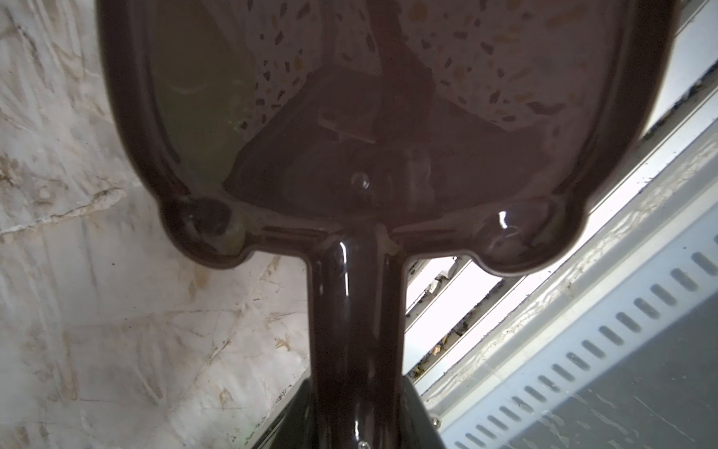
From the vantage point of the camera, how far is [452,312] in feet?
0.553

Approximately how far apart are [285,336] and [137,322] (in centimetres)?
12.2

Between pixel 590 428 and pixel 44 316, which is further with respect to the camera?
pixel 44 316

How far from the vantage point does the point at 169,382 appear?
21.5 cm

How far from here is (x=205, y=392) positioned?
0.213 metres

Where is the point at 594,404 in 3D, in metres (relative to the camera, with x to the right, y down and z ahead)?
(0.151, 0.108, 0.169)

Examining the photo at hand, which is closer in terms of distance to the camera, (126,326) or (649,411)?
(649,411)

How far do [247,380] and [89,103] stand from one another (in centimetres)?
20.1

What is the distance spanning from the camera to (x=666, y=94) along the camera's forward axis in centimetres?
12.9

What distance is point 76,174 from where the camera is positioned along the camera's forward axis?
0.175 meters

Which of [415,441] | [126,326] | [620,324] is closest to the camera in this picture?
[415,441]

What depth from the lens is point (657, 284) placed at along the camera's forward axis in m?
0.147

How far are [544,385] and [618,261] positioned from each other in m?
0.084

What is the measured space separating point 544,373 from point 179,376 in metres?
0.271

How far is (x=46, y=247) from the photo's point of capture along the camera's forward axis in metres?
0.193

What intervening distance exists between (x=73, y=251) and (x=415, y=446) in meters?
0.259

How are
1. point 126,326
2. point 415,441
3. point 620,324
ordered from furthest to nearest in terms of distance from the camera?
point 126,326, point 620,324, point 415,441

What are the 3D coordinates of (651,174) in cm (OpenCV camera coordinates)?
(14.2, -2.3, 13.6)

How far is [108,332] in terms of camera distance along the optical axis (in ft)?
0.683

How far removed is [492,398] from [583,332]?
68mm

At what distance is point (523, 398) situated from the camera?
17.4 cm

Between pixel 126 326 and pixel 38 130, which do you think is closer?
pixel 38 130

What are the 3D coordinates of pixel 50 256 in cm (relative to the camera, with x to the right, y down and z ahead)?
(-23.2, 2.2, 19.5)
